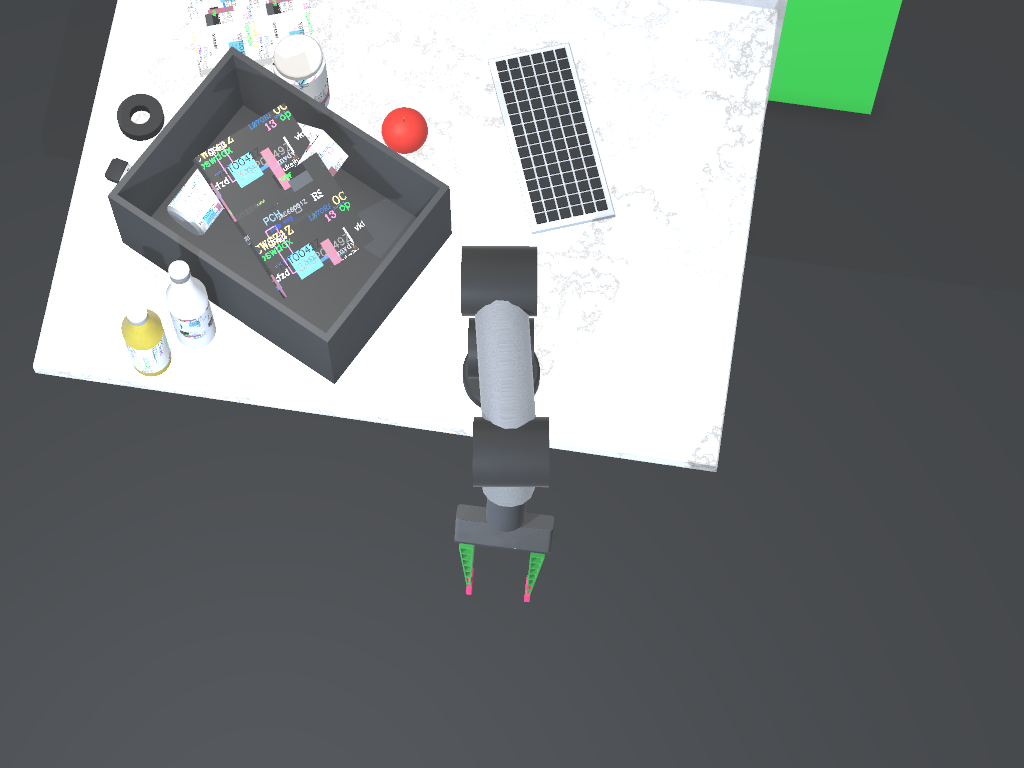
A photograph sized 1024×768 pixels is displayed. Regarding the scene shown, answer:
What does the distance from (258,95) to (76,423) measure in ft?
3.50

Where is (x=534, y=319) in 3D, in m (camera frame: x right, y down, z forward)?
(0.034, -0.097, 4.116)

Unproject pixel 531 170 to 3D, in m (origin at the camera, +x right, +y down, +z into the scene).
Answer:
(0.030, -0.326, 4.185)

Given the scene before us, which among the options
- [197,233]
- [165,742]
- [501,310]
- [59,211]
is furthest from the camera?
[59,211]

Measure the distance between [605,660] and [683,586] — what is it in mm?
196

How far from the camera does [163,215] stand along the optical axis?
4.17 meters

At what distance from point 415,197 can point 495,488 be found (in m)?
0.79

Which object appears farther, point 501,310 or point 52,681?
point 52,681

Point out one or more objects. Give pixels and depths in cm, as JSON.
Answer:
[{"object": "bottle", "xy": [146, 341], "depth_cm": 396.2}, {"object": "book", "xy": [283, 200], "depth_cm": 397.7}]

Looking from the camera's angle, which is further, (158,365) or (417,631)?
(417,631)

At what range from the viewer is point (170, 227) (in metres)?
4.17

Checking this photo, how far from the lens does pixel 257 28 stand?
426.2 cm

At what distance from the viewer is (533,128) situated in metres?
4.21

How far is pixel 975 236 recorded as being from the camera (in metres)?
5.14

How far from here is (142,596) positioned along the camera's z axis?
4885 mm

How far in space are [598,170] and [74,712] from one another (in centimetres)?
141.9

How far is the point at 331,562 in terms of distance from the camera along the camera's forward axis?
4.91m

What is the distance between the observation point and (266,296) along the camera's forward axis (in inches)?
155.30
